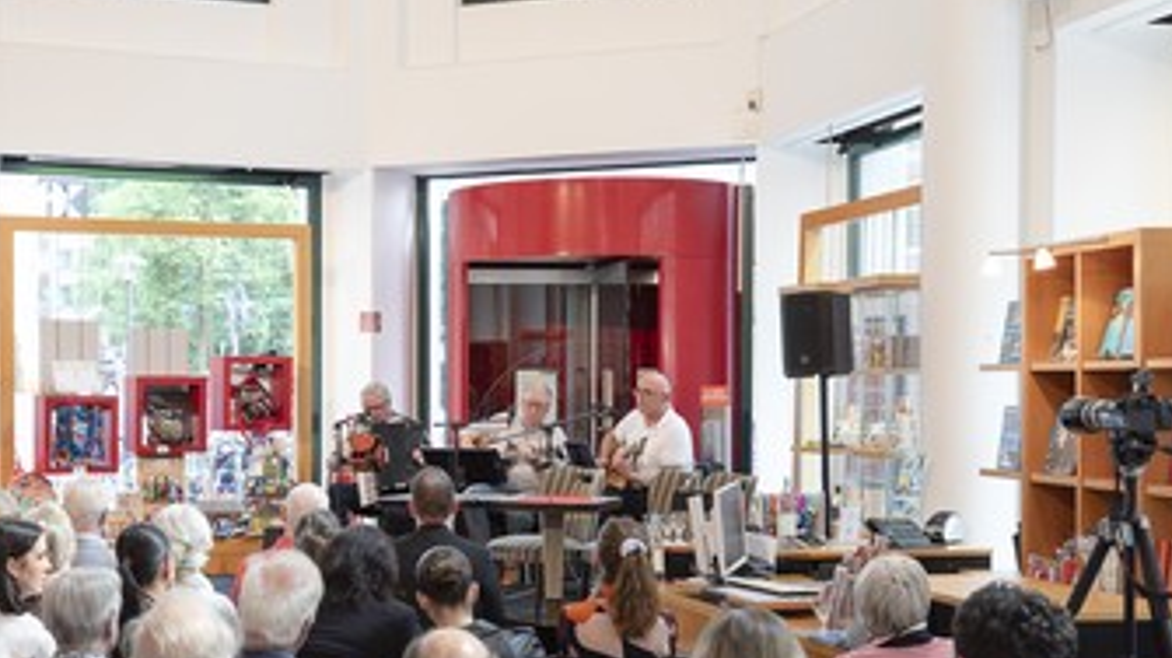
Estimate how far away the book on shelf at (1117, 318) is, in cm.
893.8
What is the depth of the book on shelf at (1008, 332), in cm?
1046.9
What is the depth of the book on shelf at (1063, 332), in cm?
946.1
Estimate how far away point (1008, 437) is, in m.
10.41
